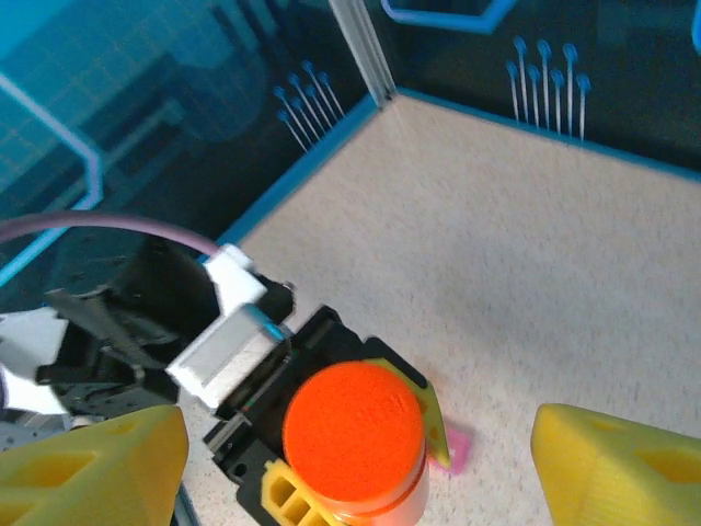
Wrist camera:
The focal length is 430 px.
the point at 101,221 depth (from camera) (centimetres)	18.8
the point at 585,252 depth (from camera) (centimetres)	51.3
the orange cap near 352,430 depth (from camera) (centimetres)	14.9
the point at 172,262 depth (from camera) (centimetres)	23.6
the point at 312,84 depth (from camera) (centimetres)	81.5
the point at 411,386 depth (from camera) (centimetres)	21.4
